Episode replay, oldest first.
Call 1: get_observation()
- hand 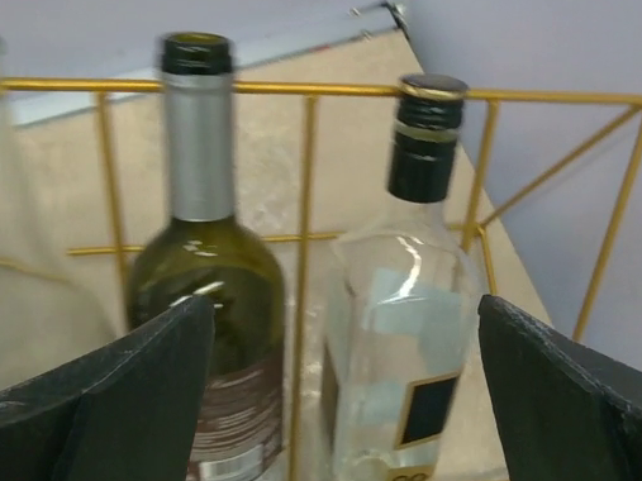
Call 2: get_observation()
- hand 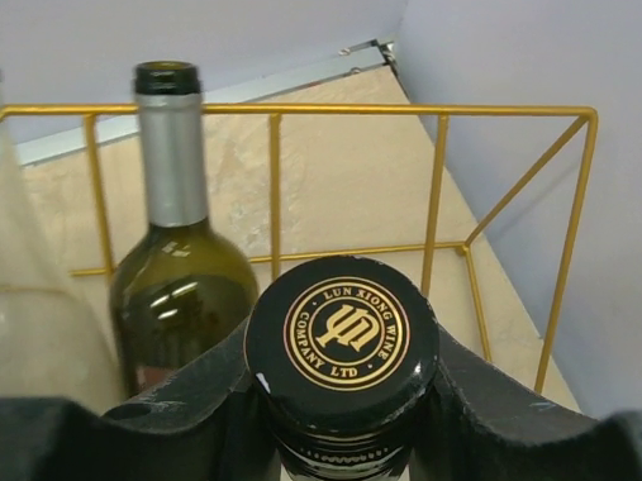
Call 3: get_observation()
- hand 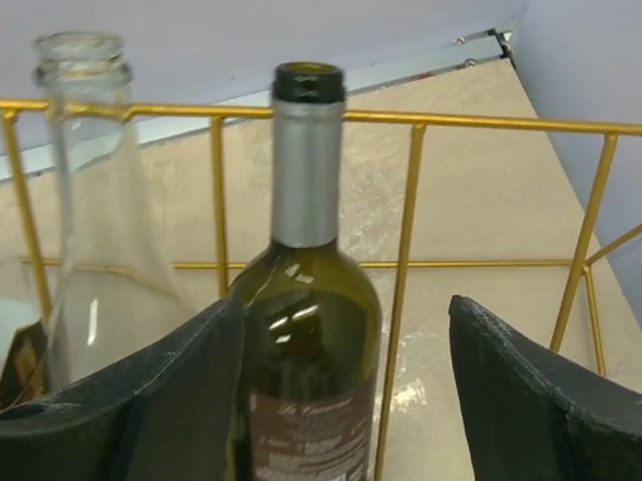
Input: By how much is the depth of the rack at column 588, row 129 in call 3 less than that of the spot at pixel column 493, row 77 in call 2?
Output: 215 mm.
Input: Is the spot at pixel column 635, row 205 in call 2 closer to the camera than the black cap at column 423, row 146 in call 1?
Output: No.
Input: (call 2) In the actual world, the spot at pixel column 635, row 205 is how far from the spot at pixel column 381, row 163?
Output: ~220 mm.
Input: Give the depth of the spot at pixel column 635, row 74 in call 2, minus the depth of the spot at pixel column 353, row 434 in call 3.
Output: 57 mm.
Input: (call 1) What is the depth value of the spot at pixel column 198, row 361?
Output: ~130 mm.
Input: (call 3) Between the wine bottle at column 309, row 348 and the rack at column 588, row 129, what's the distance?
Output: ~150 mm.
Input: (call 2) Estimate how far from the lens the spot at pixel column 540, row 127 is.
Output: ~408 mm.
